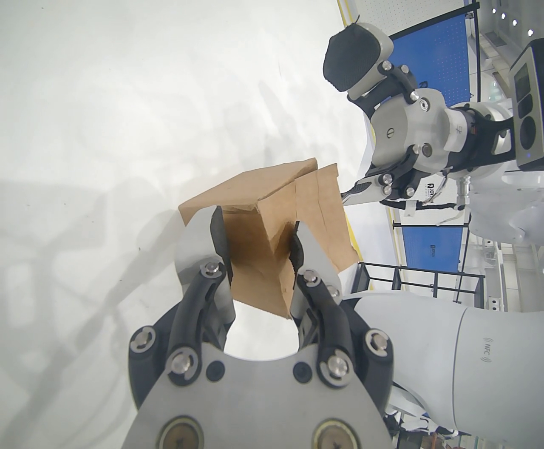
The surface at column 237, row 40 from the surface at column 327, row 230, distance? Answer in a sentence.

Measured point to point, the surface at column 237, row 40 and the surface at column 327, row 230 are 0.20 metres apart.

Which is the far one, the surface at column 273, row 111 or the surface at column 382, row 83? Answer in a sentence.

Of the surface at column 273, row 111 and the surface at column 382, row 83, the more remote from the camera is the surface at column 273, row 111.

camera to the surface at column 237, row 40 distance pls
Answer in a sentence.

Looking through the camera, the surface at column 237, row 40 is about 0.19 metres away.

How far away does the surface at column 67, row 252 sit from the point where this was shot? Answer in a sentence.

The surface at column 67, row 252 lies at roughly 0.10 metres from the camera.

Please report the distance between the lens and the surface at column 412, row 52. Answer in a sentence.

Measured from the camera, the surface at column 412, row 52 is 1.97 metres away.

